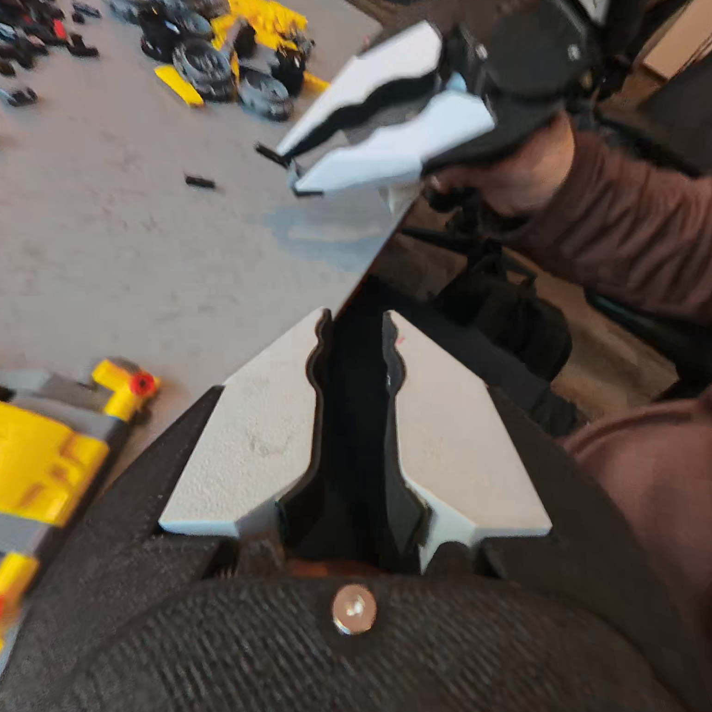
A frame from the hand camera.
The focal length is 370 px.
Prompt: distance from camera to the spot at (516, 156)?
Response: 21.4 cm

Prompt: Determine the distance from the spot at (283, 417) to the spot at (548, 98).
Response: 19.8 cm

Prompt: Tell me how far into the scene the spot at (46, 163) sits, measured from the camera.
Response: 18.4 cm

